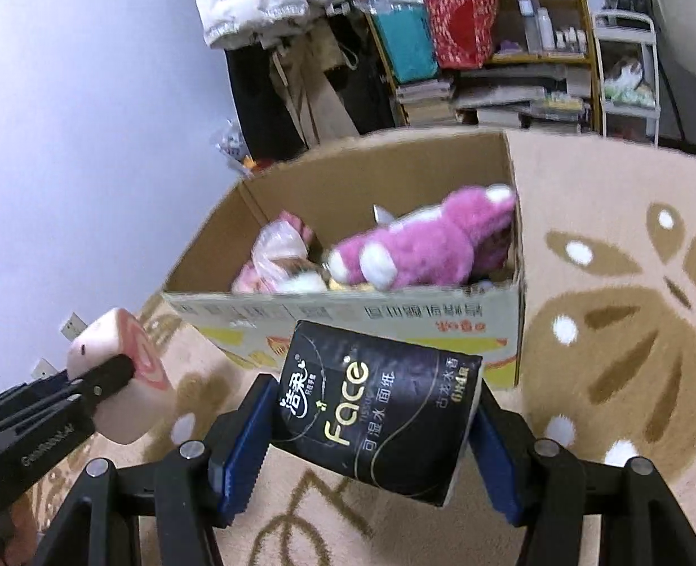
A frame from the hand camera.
Question: Find the distance between the spot at (298, 354) and the camera. [cm] Digits only.
Answer: 10.4

Question: Find the distance between the spot at (304, 454) and the camera. [cm] Digits only.
Answer: 9.5

Question: Find the distance between the spot at (439, 403) and the camera. [cm] Digits only.
Answer: 8.6

Question: Find the distance between the spot at (136, 145) and the camera. [cm] Digits only.
Answer: 97.7

